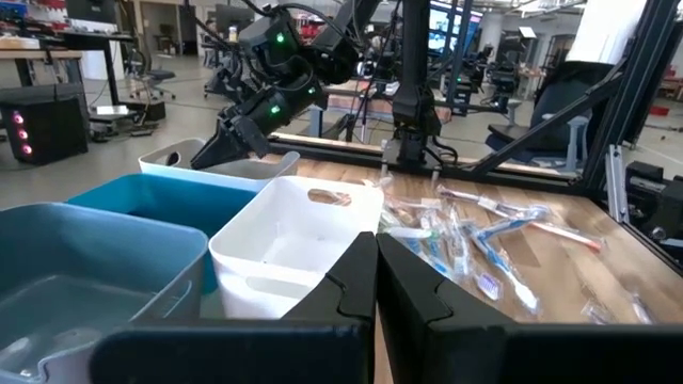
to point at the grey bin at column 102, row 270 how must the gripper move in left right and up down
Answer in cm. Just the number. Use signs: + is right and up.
(-25.1, -13.2)

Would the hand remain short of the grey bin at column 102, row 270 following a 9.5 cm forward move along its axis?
yes

